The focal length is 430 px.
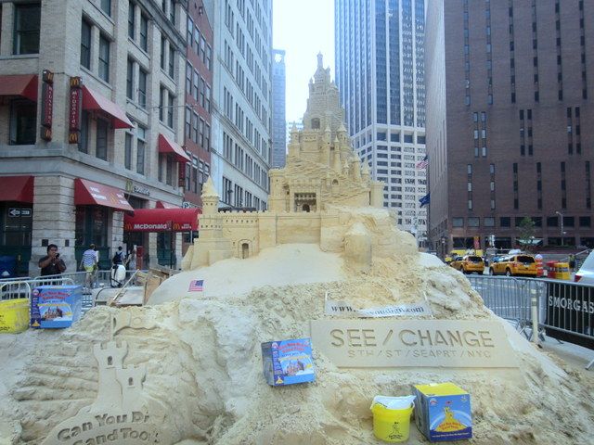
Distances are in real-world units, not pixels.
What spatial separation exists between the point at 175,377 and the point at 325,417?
8.43 ft

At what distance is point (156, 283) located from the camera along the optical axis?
11648mm

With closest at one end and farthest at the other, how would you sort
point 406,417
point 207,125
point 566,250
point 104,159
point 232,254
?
point 406,417 < point 232,254 < point 104,159 < point 207,125 < point 566,250

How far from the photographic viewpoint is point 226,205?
40.9 m

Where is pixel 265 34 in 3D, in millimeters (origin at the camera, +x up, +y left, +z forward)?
(26821, 4437, 61094)

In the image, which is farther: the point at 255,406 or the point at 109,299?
the point at 109,299

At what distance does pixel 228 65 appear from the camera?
4328cm

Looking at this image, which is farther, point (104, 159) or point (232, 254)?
point (104, 159)

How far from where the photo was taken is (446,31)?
68.2 meters

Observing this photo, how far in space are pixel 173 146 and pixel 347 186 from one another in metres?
14.5

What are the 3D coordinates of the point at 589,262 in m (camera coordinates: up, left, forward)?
(-1.08, -7.81, 11.41)

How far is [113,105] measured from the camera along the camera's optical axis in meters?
22.3

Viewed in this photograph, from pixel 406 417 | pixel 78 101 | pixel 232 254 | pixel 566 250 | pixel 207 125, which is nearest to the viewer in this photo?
pixel 406 417

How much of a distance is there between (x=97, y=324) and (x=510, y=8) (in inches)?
3080

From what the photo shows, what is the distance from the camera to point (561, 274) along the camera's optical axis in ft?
81.0

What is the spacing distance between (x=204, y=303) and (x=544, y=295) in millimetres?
8470

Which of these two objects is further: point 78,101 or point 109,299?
point 78,101

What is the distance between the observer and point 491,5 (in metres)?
67.4

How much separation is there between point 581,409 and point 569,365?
1.95 metres

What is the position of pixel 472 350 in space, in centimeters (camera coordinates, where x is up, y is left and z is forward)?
(-243, -333, 809)

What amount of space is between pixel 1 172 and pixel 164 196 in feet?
37.8

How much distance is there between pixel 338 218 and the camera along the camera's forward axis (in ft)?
44.5

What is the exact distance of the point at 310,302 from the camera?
30.3ft
